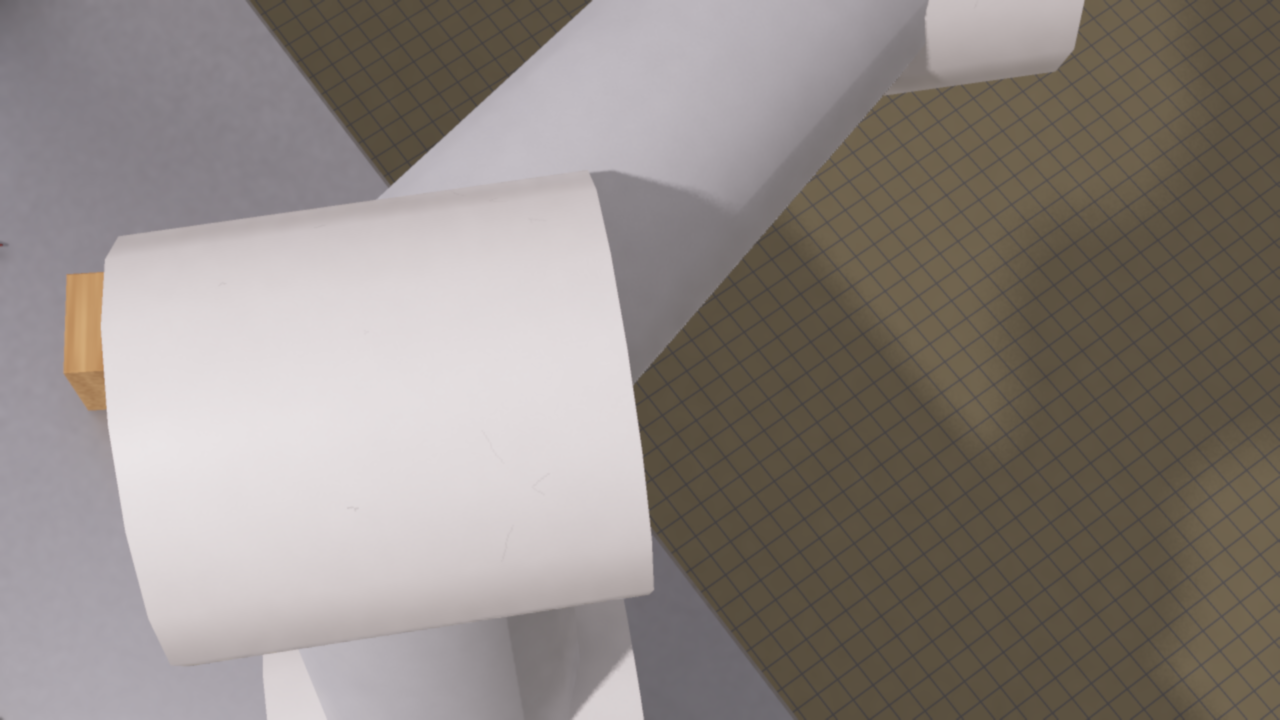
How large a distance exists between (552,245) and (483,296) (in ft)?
0.07

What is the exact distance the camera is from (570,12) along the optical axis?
1.83m

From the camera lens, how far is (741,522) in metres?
1.65

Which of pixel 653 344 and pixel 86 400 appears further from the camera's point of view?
pixel 86 400

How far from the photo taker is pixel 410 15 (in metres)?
1.83

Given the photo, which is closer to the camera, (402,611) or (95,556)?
(402,611)

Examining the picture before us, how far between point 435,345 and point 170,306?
61 millimetres

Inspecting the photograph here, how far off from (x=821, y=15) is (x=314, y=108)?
0.45 meters

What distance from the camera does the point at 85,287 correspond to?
0.90 m

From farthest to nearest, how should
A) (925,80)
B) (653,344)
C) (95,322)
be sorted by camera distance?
(95,322) > (925,80) > (653,344)

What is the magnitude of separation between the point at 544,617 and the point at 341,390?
133 millimetres

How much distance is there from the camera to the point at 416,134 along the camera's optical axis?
1.78 metres

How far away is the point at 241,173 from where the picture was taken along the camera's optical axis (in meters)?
0.97

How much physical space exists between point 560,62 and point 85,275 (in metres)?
0.41

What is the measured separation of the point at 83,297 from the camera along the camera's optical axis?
897 millimetres

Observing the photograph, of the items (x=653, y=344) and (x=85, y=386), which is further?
(x=85, y=386)

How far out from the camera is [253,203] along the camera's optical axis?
38.07 inches

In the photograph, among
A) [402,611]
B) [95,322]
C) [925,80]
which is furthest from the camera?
[95,322]

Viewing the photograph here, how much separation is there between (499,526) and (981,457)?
124.5cm

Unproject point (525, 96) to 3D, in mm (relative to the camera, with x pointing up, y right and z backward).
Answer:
(69, -30, -542)

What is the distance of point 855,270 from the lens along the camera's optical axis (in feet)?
5.70

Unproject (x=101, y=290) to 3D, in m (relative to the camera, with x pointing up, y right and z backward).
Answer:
(0.030, -0.233, -0.899)

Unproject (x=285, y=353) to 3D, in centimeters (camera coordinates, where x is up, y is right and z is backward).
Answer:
(0.1, -7.9, -46.1)
